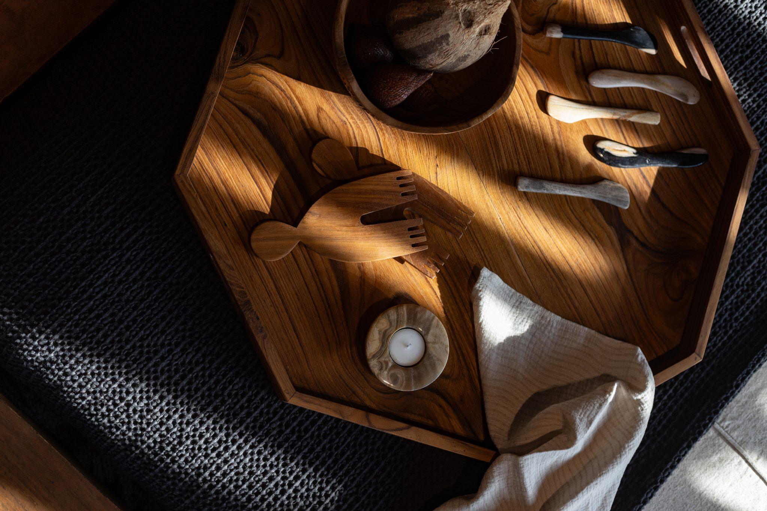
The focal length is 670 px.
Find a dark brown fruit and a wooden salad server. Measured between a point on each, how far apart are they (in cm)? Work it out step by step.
Dark brown fruit: pixel (393, 84), depth: about 63.6 cm
Wooden salad server: pixel (346, 224), depth: about 67.8 cm
Offset across the image: about 13.9 cm
Depth offset = 67.8 - 63.6 = 4.2 cm
Total distance = sqrt(offset across the image^2 + depth offset^2) = sqrt(13.9^2 + 4.2^2) = 14.5 cm
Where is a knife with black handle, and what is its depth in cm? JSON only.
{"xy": [608, 35], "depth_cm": 74.9}
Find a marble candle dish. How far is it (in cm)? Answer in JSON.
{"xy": [429, 352], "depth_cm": 69.4}
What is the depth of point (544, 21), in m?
0.74
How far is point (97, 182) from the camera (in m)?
0.72
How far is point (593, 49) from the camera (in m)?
0.75
